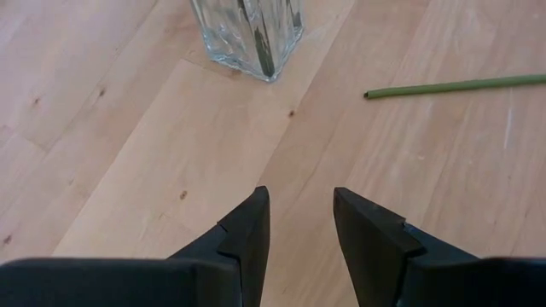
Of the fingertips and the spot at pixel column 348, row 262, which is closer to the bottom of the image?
the spot at pixel column 348, row 262
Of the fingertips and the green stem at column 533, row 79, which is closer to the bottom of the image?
the fingertips
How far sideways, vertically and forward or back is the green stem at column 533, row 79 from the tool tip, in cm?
right 14.0 centimeters; up 4.3 centimeters; forward 6.9 centimeters
